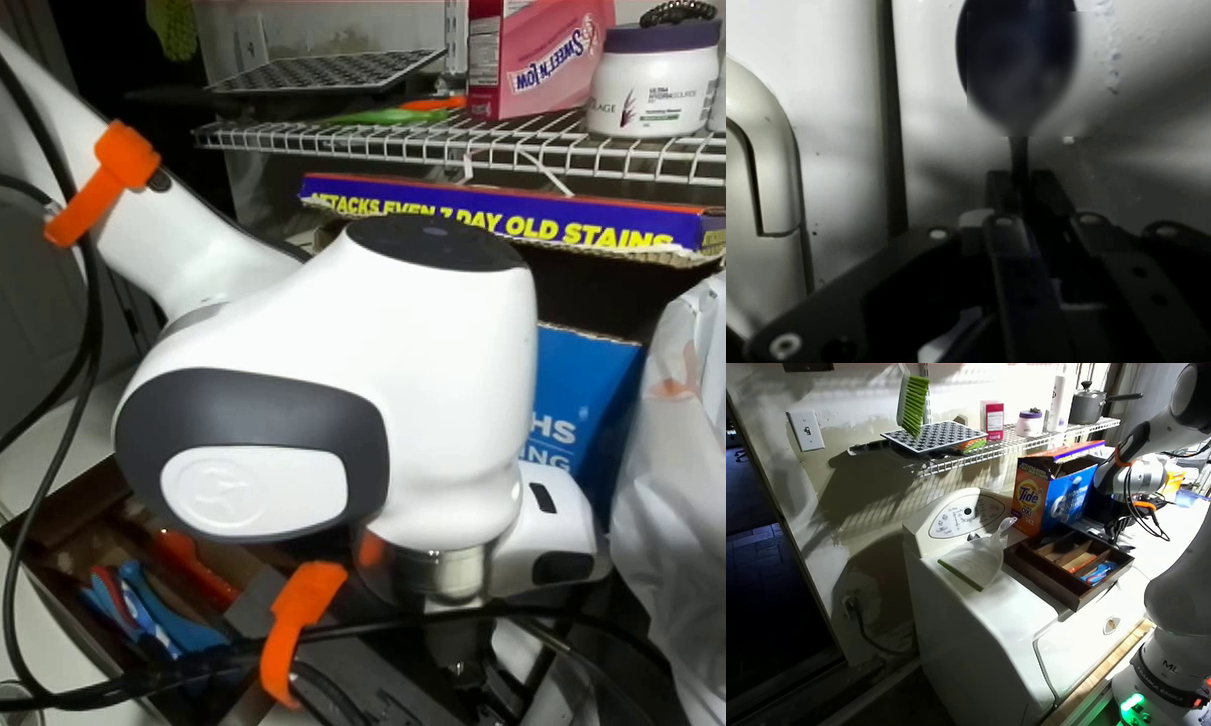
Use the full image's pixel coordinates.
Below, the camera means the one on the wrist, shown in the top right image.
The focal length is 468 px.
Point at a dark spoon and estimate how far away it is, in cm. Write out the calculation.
Location: (1016, 40)
Opposite edges: (957, 56), (1062, 92)
Size in pixels = √((1062 − 957)² + (92 − 56)²) = 111 px
Actual size ≈ 3.7 cm
Distance = focal length × actual size / size in pixels = 468 × 3.7 / 111 = 15.6 cm
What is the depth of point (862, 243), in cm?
16.7
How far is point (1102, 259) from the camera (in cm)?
10.2
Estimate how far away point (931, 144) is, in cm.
16.3
